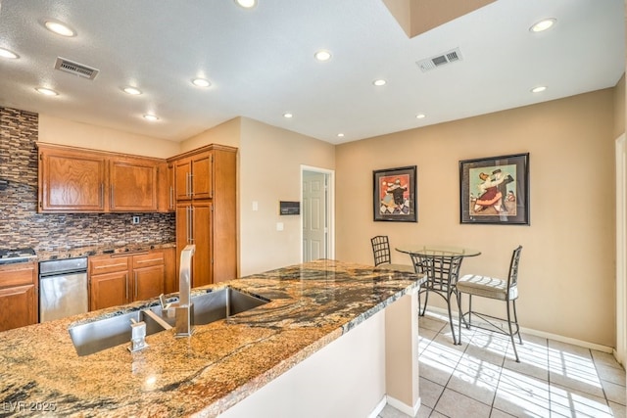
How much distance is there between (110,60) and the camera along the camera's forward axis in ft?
7.09

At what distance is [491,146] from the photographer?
3383 mm

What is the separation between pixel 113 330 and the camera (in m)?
1.26

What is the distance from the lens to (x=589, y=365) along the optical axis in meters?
2.48

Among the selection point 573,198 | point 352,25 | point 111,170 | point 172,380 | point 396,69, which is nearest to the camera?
point 172,380

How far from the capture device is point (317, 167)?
4.59 meters

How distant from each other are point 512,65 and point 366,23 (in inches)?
55.8

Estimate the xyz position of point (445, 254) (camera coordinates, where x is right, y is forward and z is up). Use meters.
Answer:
(1.51, 3.14, -0.52)

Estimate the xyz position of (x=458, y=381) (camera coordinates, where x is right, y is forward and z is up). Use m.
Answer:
(1.20, 2.28, -1.43)

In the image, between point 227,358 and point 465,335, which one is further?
point 465,335

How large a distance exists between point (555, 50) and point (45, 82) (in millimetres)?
4343

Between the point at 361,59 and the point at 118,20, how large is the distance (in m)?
1.66

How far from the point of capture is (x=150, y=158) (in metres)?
3.99

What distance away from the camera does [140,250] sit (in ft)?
11.9

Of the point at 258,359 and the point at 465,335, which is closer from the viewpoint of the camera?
the point at 258,359

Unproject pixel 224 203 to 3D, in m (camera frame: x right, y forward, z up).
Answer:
(-1.08, 3.33, 0.07)

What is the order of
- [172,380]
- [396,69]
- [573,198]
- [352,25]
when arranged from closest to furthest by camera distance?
[172,380]
[352,25]
[396,69]
[573,198]

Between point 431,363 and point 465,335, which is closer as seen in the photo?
point 431,363

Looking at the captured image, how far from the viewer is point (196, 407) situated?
0.66m

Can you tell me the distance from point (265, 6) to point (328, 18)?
1.29ft

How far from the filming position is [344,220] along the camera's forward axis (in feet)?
15.8

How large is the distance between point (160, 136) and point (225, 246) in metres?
2.33

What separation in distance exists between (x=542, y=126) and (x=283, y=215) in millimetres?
3277
